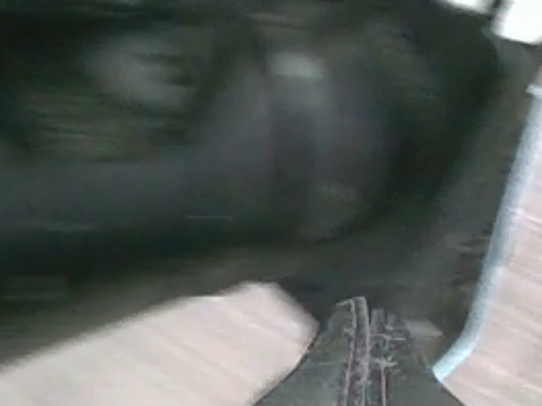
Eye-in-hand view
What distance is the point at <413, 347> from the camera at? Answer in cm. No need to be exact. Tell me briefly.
12 cm or so.
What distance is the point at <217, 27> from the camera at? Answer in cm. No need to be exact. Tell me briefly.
11 cm or so.
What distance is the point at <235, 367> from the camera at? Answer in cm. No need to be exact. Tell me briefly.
48 cm or so.
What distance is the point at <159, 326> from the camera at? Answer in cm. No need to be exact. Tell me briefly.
51 cm or so.
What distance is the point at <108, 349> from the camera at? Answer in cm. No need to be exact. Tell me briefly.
49 cm or so.
